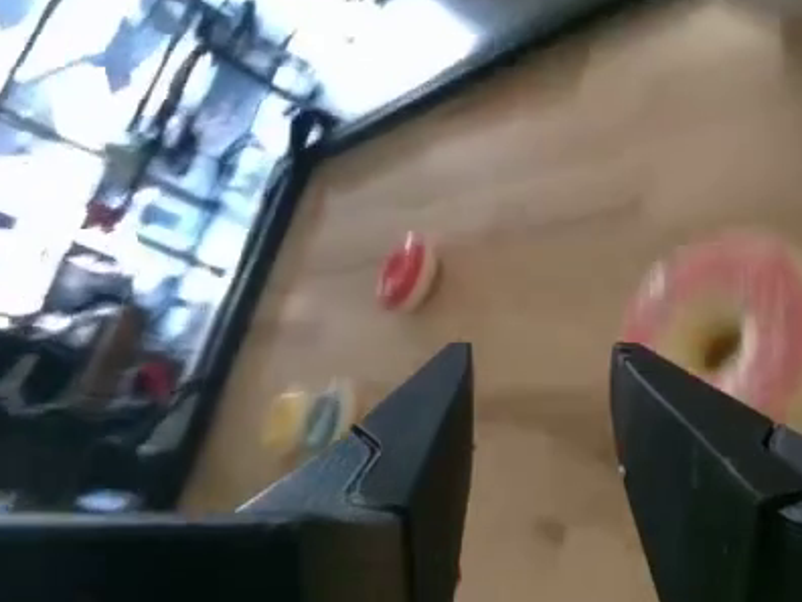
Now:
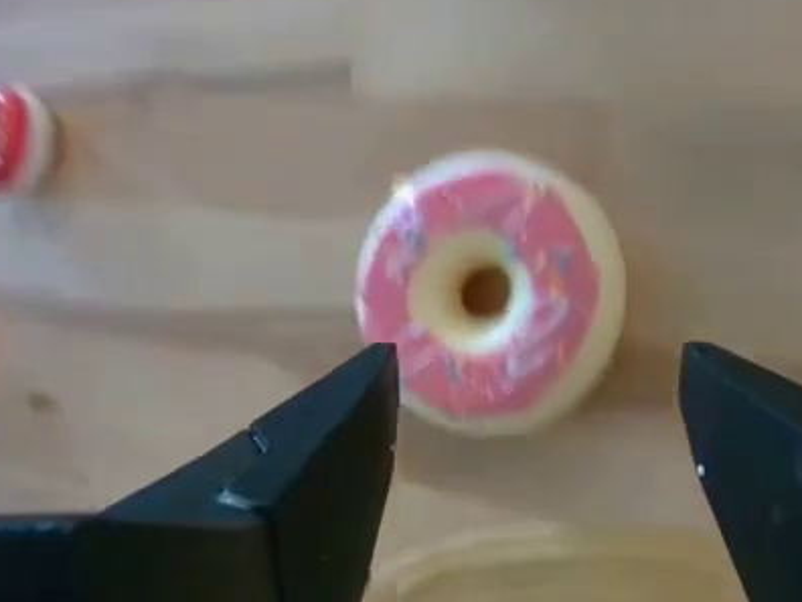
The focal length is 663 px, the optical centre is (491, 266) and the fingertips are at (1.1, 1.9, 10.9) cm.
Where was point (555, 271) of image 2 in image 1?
[776, 319]
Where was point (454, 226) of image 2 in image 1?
[694, 289]
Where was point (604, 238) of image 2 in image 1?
out of view
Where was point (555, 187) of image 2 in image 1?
[784, 253]
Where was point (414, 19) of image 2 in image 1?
[694, 155]
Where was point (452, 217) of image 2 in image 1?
[693, 283]
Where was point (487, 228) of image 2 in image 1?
[723, 291]
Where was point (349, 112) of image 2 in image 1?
[637, 230]
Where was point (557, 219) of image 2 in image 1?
[781, 276]
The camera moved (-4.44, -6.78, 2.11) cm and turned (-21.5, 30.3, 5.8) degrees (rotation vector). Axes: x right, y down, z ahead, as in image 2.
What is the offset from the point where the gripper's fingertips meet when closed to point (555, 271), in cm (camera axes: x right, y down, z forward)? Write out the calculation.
In image 1: (776, 319)
Lens distortion: small
Without the rotation = (776, 319) rotated by (21.5, -30.3, -5.8) degrees = (401, 53)
Parallax in y = 53 - 271 = -218 px
Pixels from centre = 53 - 266 = -213 px
Depth = (focal length * move down - pixels from centre * move ahead) / parallax = (663 * (-6.78) - (-213) * 2.11) / (-218) = (-4495.14 - (-449.43)) / (-218) = -4045.71 / (-218) = 18.6 cm
Right of the camera = (x - centre x) * depth / focal length = (555 - 491) * 18.6 / 663 = 1.8 cm
Down from the camera = (y - centre y) * depth / focal length = (271 - 266) * 18.6 / 663 = 0.1 cm
From the fingertips = (right, down, depth) - fingertips = (1.8, 0.1, 18.6) - (1.1, 1.9, 10.9) = (0.7, -1.8, 7.7) cm
Between the fingers? no
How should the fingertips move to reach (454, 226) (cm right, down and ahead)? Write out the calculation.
In image 1: (694, 289)
Lens distortion: small
Without the rotation = (694, 289) rotated by (21.5, -30.3, -5.8) degrees = (320, 24)
Parallax in y = 24 - 226 = -202 px
Pixels from centre = 24 - 266 = -242 px
Depth = (focal length * move down - pixels from centre * move ahead) / parallax = (663 * (-6.78) - (-242) * 2.11) / (-202) = (-4495.14 - (-510.62)) / (-202) = -3984.52 / (-202) = 19.7 cm
Right of the camera = (x - centre x) * depth / focal length = (454 - 491) * 19.7 / 663 = -1.1 cm
Down from the camera = (y - centre y) * depth / focal length = (226 - 266) * 19.7 / 663 = -1.2 cm
From the fingertips = (right, down, depth) - fingertips = (-1.1, -1.2, 19.7) - (1.1, 1.9, 10.9) = (-2.2, -3.1, 8.8) cm
Between the fingers? no
